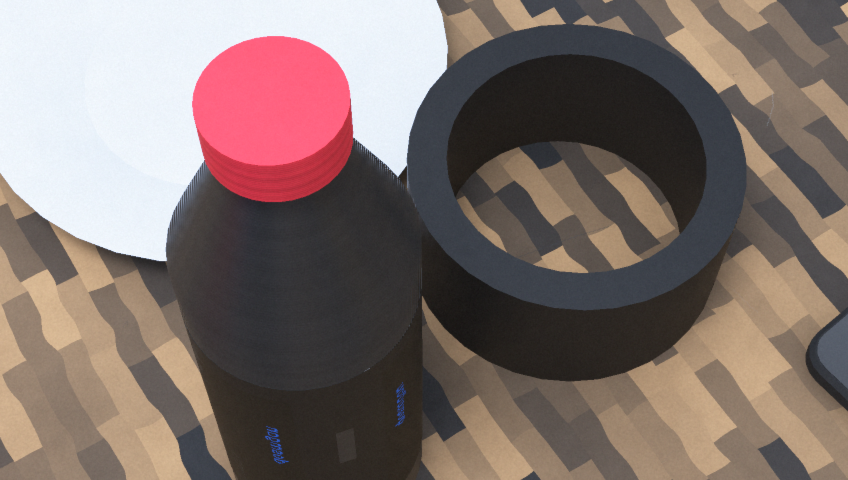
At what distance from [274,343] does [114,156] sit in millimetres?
190

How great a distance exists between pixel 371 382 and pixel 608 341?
10.7 cm

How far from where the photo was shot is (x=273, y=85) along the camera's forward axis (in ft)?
0.899

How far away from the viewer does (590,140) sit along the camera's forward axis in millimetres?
478

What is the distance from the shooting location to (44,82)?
481mm

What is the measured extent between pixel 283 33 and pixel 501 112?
0.090m

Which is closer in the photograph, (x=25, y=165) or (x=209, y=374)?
(x=209, y=374)

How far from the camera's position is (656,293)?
39.9cm

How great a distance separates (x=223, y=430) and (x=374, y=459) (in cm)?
4.0

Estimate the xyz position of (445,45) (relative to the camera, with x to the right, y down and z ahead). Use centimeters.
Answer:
(0.7, -6.5, 48.2)

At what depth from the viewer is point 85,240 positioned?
0.444m

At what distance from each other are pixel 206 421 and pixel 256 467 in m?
0.061

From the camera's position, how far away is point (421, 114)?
0.428m

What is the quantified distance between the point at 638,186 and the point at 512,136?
4.5 cm

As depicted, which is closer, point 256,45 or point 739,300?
point 256,45

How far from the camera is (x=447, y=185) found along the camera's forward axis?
1.365 feet

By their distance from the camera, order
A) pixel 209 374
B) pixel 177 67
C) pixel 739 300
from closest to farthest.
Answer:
pixel 209 374
pixel 739 300
pixel 177 67

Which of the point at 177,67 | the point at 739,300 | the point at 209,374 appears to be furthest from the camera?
the point at 177,67

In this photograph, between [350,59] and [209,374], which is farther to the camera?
[350,59]

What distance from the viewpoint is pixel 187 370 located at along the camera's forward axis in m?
0.440

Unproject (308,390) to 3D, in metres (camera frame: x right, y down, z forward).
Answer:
(-0.026, 0.034, 0.321)

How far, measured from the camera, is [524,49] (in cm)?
44.0

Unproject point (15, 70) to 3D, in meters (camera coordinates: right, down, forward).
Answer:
(-0.136, -0.057, 0.480)
